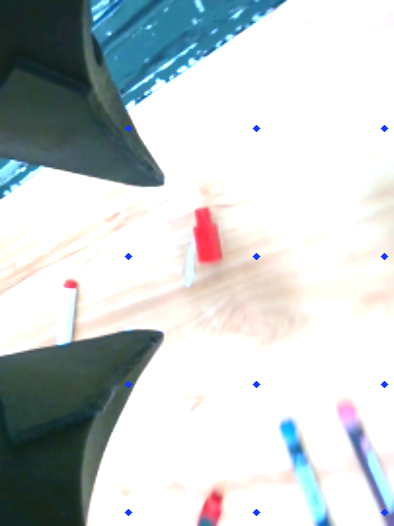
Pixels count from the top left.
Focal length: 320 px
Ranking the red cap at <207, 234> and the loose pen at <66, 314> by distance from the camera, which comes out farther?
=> the loose pen
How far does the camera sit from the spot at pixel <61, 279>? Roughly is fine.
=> 25 centimeters
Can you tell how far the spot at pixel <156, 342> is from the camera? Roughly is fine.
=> 13 centimeters
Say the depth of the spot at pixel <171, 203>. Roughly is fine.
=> 21 centimeters
